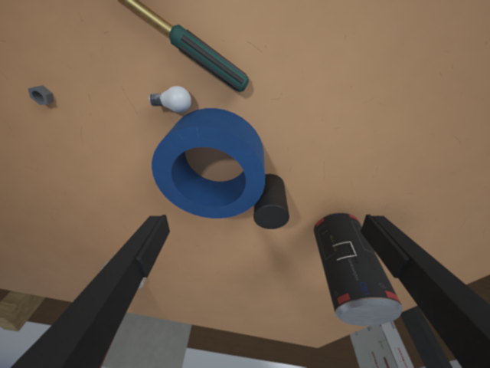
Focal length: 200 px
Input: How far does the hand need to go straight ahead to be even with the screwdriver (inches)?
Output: roughly 4.2 inches
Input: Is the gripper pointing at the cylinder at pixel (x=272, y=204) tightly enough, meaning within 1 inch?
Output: no
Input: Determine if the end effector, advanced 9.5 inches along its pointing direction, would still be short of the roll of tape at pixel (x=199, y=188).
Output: no
